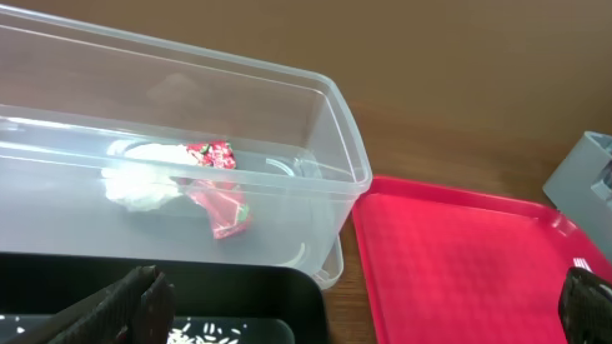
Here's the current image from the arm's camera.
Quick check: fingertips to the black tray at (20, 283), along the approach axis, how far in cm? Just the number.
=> 9.1
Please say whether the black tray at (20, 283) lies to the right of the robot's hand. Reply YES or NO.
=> NO
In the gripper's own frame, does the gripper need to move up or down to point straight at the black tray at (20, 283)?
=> down
